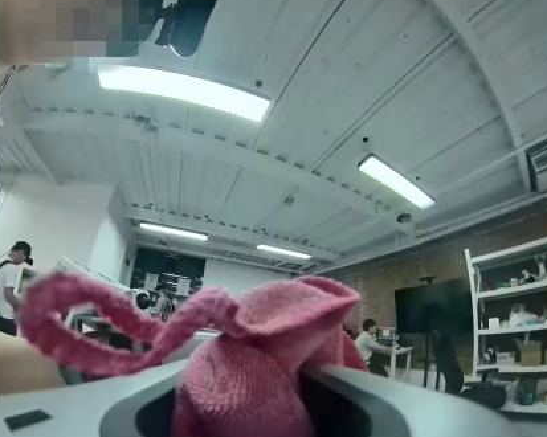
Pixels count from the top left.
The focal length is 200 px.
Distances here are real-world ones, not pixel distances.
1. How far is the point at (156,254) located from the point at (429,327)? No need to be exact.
5.9 m
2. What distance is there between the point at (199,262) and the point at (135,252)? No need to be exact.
1.7 m
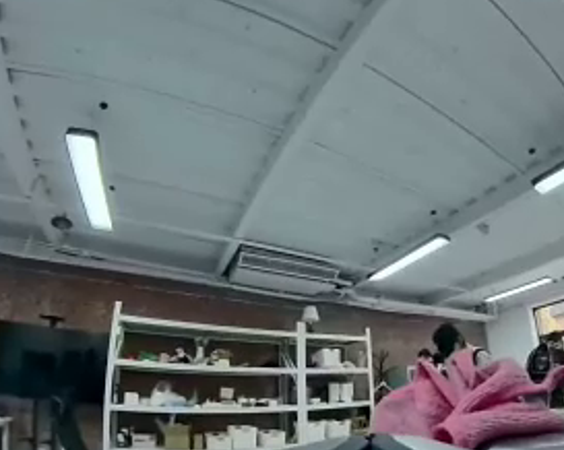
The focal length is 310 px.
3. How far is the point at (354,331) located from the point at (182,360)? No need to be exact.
2.7 m
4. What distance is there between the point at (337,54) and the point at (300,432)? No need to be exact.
3.6 m
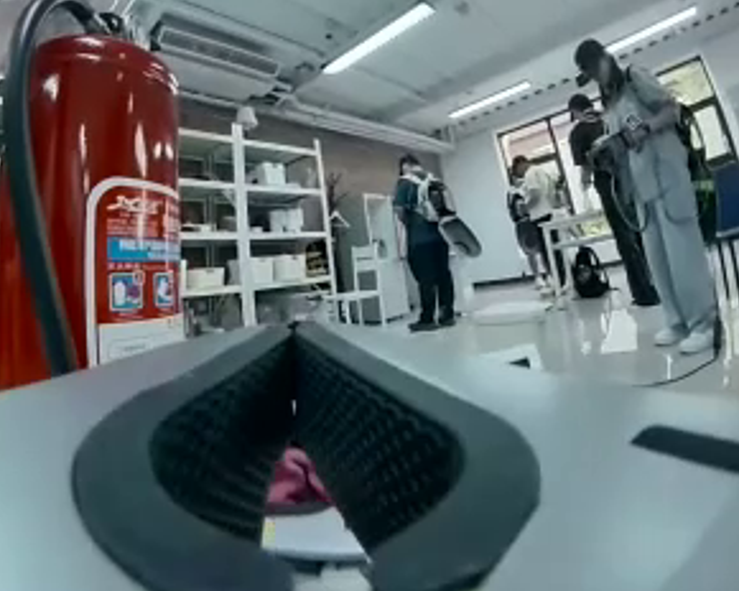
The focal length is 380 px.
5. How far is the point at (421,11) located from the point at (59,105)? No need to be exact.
3.2 m
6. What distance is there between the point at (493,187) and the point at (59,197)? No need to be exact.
6.7 m
